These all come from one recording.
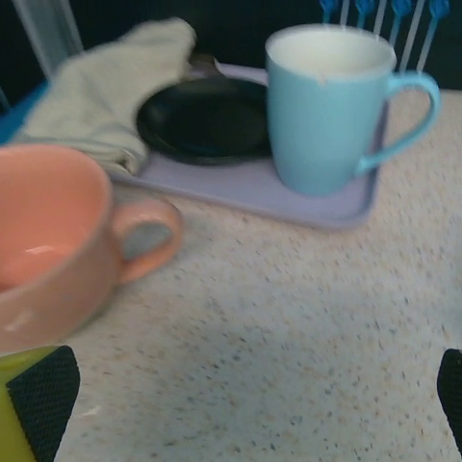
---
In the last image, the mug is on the right.
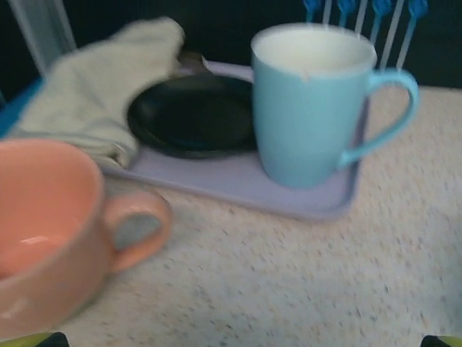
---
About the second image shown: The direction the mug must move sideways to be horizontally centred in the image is left.
